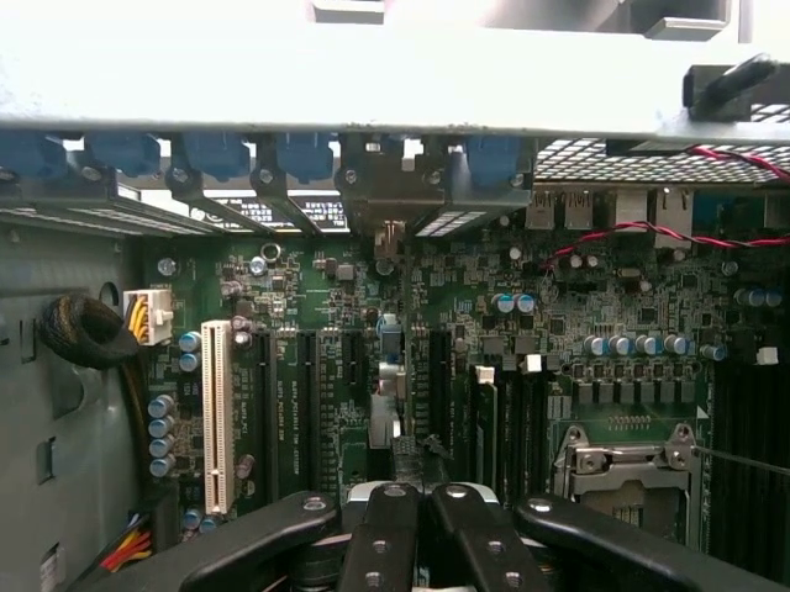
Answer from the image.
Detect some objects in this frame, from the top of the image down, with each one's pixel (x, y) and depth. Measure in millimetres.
blue plastic clip: [136, 154]; 106 mm
blue plastic clip: [38, 156]; 104 mm
blue plastic clip: [225, 157]; 107 mm
blue plastic clip: [306, 157]; 109 mm
blue plastic clip: [491, 160]; 109 mm
blue capacitor: [525, 304]; 226 mm
white power connector: [157, 312]; 206 mm
black cable bundle: [79, 328]; 163 mm
white PCI slot: [216, 336]; 212 mm
blue capacitor: [190, 342]; 219 mm
black memory slot: [266, 343]; 222 mm
black memory slot: [440, 352]; 227 mm
blue capacitor: [190, 361]; 219 mm
blue capacitor: [162, 405]; 219 mm
black memory slot: [309, 417]; 228 mm
blue capacitor: [159, 427]; 218 mm
blue capacitor: [159, 447]; 218 mm
blue capacitor: [159, 468]; 218 mm
blue capacitor: [193, 517]; 222 mm
blue capacitor: [209, 523]; 223 mm

